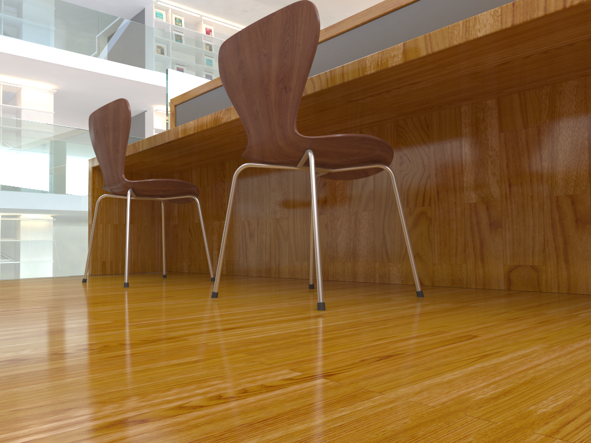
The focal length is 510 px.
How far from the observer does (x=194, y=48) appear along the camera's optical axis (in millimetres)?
8841

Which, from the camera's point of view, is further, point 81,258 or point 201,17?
point 201,17

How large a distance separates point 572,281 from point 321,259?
922 mm

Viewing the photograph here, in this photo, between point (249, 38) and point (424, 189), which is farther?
point (424, 189)

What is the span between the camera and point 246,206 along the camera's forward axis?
240cm

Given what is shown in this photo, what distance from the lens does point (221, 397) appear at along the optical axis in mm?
462

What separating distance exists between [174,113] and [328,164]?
1899 mm

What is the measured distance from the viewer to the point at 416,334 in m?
0.76

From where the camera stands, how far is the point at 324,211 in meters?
2.01

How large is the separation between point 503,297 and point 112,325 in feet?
2.98

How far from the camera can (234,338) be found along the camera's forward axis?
29.9 inches

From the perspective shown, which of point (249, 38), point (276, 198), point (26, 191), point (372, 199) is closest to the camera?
point (249, 38)

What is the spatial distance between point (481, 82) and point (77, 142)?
2.09 m

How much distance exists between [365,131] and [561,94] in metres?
0.68

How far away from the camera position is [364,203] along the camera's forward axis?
73.2 inches

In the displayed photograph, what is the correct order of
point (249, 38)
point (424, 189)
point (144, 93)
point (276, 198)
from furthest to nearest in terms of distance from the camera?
point (144, 93) > point (276, 198) > point (424, 189) > point (249, 38)

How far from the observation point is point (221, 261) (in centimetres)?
137

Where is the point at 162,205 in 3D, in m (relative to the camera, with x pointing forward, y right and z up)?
(2.28, -0.59, 0.07)

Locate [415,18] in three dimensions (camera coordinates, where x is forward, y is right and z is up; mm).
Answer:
(1765, 413, 702)

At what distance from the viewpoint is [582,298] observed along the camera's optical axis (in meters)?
1.22

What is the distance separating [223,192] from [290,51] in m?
1.43

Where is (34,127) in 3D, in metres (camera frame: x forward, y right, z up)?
(2.51, -1.28, 0.46)

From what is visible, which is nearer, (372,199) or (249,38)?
(249,38)
